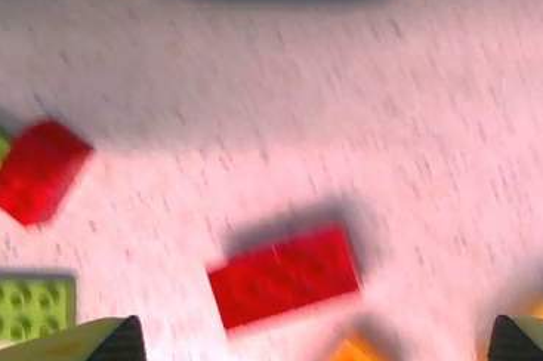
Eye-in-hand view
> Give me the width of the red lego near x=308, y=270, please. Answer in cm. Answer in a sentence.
The red lego near x=308, y=270 has a width of 2.9 cm.
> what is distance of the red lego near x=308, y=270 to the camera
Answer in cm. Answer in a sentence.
The depth of the red lego near x=308, y=270 is 25.3 cm.
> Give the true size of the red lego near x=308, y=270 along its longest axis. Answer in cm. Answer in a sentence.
The maximum extent of the red lego near x=308, y=270 is roughly 6.4 cm.
